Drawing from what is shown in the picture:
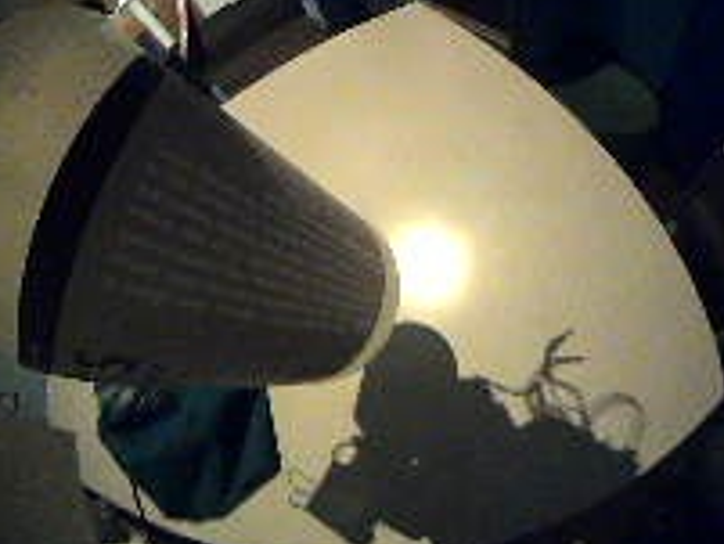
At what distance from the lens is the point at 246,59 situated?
102.62 inches

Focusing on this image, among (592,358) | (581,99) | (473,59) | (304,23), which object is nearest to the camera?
(592,358)

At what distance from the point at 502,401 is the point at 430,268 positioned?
13.5 cm

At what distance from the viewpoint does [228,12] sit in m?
3.104

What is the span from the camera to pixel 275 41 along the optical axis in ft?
8.241

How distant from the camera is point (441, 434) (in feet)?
0.687

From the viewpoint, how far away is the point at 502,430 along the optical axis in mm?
193

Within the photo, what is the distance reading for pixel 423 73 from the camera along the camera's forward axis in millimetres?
337

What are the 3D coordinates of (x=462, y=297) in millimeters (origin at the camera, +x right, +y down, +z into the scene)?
(90, 24, 237)

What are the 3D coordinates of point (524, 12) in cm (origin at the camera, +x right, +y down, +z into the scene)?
(53.2, -81.9, 53.8)

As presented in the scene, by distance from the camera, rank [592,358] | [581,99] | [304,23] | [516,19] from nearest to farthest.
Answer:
[592,358], [516,19], [581,99], [304,23]

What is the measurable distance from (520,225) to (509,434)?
0.186 meters

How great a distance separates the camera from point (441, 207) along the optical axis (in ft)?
0.880

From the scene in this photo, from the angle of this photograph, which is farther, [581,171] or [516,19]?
[516,19]

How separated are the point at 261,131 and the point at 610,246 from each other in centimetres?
52.7

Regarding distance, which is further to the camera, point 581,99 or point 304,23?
point 304,23

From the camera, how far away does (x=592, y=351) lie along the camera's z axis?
182 millimetres

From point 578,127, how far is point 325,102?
14.49 inches

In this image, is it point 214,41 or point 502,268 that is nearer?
point 502,268

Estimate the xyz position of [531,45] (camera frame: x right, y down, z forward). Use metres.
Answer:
(0.613, -0.790, 0.655)

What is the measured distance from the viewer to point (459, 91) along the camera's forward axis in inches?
11.98

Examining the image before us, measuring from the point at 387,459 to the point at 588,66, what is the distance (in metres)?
1.423

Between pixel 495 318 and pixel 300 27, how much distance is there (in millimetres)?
3808
